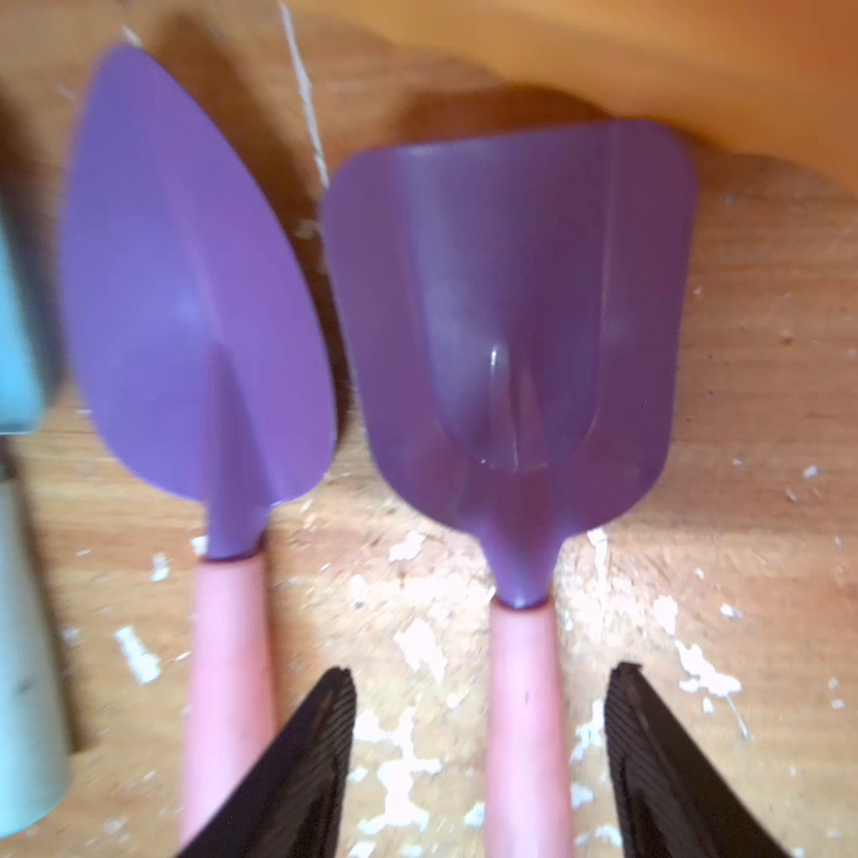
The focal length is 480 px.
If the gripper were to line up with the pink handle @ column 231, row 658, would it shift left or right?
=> left
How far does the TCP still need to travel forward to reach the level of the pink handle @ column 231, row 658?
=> 1.0 in
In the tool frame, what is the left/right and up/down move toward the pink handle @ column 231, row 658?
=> left: 2.7 in / down: 1.0 in
